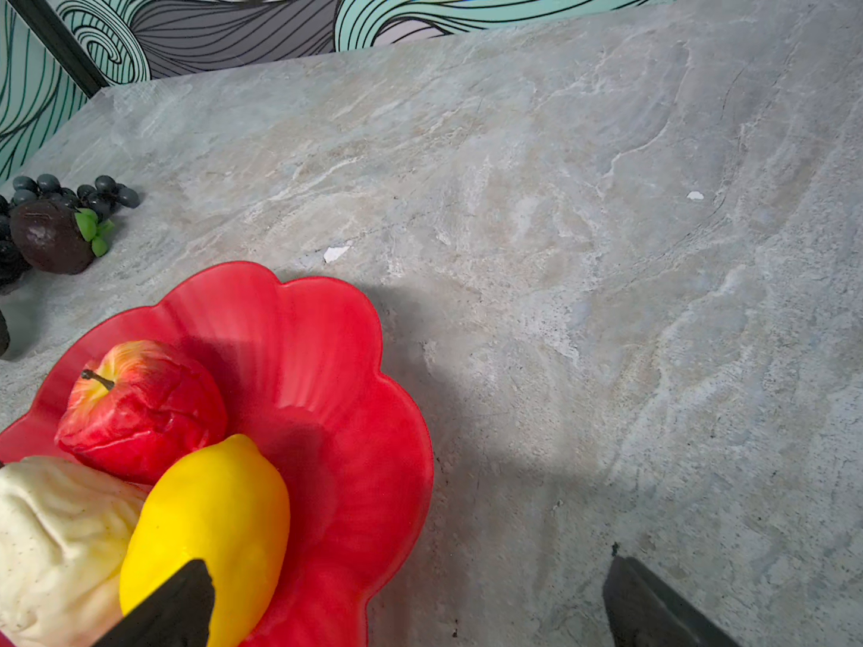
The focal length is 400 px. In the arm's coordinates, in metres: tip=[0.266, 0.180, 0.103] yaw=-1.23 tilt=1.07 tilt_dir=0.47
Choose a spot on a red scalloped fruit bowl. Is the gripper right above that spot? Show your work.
Red scalloped fruit bowl: pixel (286, 343)
Where the gripper would land: (456, 606)
Error right in the picture ≈ -0.090 m
Error up in the picture ≈ 0.129 m
Picture right, in the arm's axes = (cos(yaw), sin(yaw)) = (cos(-1.23), sin(-1.23)) = (0.334, -0.942)
Picture up, in the arm's axes = (-sin(yaw), cos(yaw)) = (0.942, 0.334)
Move = error right * picture right + error up * picture up = -0.090 * (0.334, -0.942) + 0.129 * (0.942, 0.334) = (0.091, 0.128) m
Target = tip + move = (0.266, 0.180) + (0.091, 0.128) = (0.357, 0.308) m
Length of the move = sqrt(0.091^2 + 0.128^2) = 0.157 m
Lined up (within 0.02 m)? 0.157 >= 0.02, so no
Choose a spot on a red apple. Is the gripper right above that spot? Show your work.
Red apple: pixel (143, 414)
Where the gripper would land: (456, 606)
Error right in the picture ≈ -0.137 m
Error up in the picture ≈ 0.073 m
Picture right, in the arm's axes = (cos(yaw), sin(yaw)) = (cos(-1.23), sin(-1.23)) = (0.334, -0.942)
Picture up, in the arm's axes = (-sin(yaw), cos(yaw)) = (0.942, 0.334)
Move = error right * picture right + error up * picture up = -0.137 * (0.334, -0.942) + 0.073 * (0.942, 0.334) = (0.023, 0.153) m
Target = tip + move = (0.266, 0.180) + (0.023, 0.153) = (0.289, 0.333) m
Length of the move = sqrt(0.023^2 + 0.153^2) = 0.155 m
Lined up (within 0.02 m)? 0.155 >= 0.02, so no
